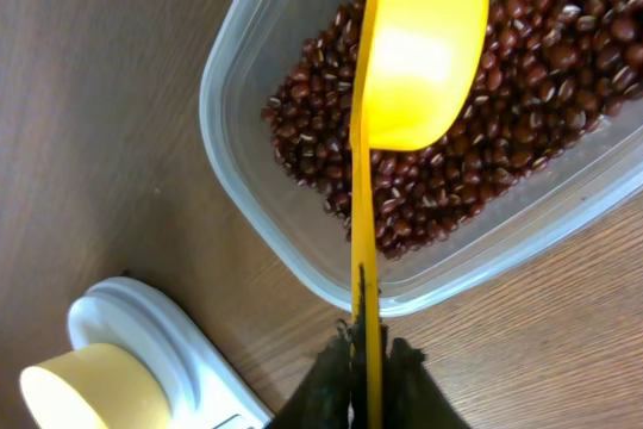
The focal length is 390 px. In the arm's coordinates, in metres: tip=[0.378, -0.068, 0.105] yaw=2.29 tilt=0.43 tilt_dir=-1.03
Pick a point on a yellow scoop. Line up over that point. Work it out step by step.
Yellow scoop: at (420, 43)
Where the gripper would land: (422, 279)
Offset right in the picture ≈ -0.006 m
Offset up in the picture ≈ 0.073 m
Picture right, in the arm's axes = (cos(yaw), sin(yaw)) = (cos(2.29), sin(2.29)) = (-0.659, 0.752)
Picture up, in the arm's axes = (-sin(yaw), cos(yaw)) = (-0.752, -0.659)
Move = offset right · picture right + offset up · picture up = -0.006 · (-0.659, 0.752) + 0.073 · (-0.752, -0.659) = (-0.051, -0.053) m
Target = tip + move = (0.378, -0.068) + (-0.051, -0.053) = (0.327, -0.121) m
Length of the move = √((-0.051)² + (-0.053)²) = 0.074 m
Lined up already (within 0.02 m)? 0.074 ≥ 0.02, so no
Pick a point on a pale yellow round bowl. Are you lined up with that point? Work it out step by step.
Pale yellow round bowl: at (91, 389)
Where the gripper would land: (422, 279)
Offset right in the picture ≈ -0.229 m
Offset up in the picture ≈ -0.141 m
Picture right, in the arm's axes = (cos(yaw), sin(yaw)) = (cos(2.29), sin(2.29)) = (-0.659, 0.752)
Picture up, in the arm's axes = (-sin(yaw), cos(yaw)) = (-0.752, -0.659)
Move = offset right · picture right + offset up · picture up = -0.229 · (-0.659, 0.752) + (-0.141) · (-0.752, -0.659) = (0.257, -0.079) m
Target = tip + move = (0.378, -0.068) + (0.257, -0.079) = (0.635, -0.147) m
Length of the move = √(0.257² + (-0.079)²) = 0.269 m
Lined up (within 0.02 m)? 0.269 ≥ 0.02, so no
